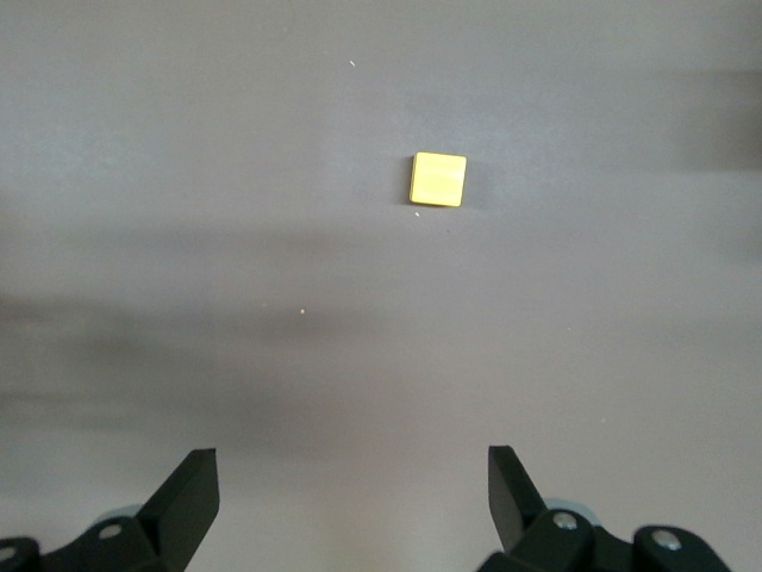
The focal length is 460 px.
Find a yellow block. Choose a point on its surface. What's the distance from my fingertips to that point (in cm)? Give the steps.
Where the fingertips would meet: at (353, 455), depth ≈ 16.4 cm
Yellow block: at (437, 173), depth ≈ 46.2 cm
Forward = object depth − fingertip depth = 46.2 − 16.4 = 29.8 cm
Right of the fingertips ≈ 6.4 cm
Down from the fingertips ≈ -17.4 cm
Total distance = √(forward² + right² + down²) = √(29.8² + 6.4² + (-17.4)²) = 35.1 cm
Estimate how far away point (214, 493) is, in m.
0.151
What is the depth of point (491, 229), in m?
0.517
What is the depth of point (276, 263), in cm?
52.6
